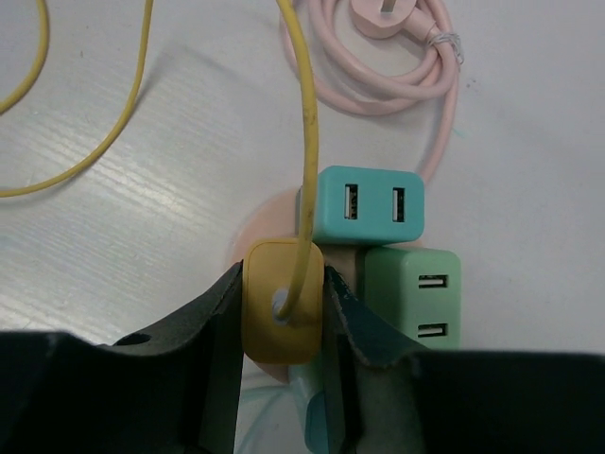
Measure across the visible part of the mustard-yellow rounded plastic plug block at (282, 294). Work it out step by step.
True size ≈ 4.2 cm
Edges: (280, 363), (284, 238)
Size in the image = √((284 − 280)² + (363 − 238)²) = 125 px
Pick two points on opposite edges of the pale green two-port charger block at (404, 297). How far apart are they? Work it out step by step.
True size ≈ 4.4 cm
Edges: (363, 296), (460, 299)
Size in the image = √((460 − 363)² + (299 − 296)²) = 97 px
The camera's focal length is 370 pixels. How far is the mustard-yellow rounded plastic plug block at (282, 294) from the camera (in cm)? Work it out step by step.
Depth = focal length × true size / size in the image = 370 × 4.2 / 125 = 12.4 cm
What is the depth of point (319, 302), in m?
0.127
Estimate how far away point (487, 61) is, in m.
0.215
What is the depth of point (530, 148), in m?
0.221
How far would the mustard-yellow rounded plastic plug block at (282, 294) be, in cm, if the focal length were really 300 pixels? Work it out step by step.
Depth = focal length × true size / size in the image = 300 × 4.2 / 125 = 10.1 cm
